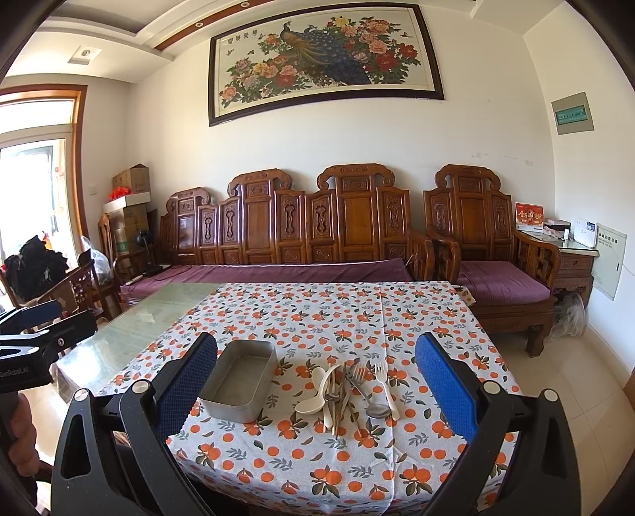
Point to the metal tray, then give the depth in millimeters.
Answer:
(242, 379), 498 millimeters

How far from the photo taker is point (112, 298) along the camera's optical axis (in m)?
1.52

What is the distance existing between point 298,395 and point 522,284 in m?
1.23

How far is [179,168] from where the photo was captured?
181.1 cm

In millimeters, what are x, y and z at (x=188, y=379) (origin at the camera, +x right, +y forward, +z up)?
(-53, 83, -46)

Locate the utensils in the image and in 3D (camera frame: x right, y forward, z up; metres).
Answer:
(349, 391), at (0.068, 0.448, -0.250)

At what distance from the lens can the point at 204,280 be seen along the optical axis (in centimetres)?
148.4

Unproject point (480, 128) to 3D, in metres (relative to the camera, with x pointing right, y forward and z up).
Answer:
(1.176, 1.247, 1.005)

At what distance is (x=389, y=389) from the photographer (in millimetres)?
434

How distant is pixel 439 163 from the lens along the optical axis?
1417 millimetres

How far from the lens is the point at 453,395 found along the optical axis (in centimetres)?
7.4

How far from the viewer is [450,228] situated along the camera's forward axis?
143.6 cm

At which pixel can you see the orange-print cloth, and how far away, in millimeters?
[318,318], 750 millimeters

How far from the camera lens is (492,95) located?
111.4 cm

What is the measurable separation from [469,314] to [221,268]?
1.57m

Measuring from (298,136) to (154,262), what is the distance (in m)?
1.63

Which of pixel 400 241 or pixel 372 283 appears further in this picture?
pixel 400 241

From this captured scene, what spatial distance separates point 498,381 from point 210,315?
88.6 centimetres

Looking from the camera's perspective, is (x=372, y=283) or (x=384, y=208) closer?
(x=372, y=283)

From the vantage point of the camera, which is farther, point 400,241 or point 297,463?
point 400,241
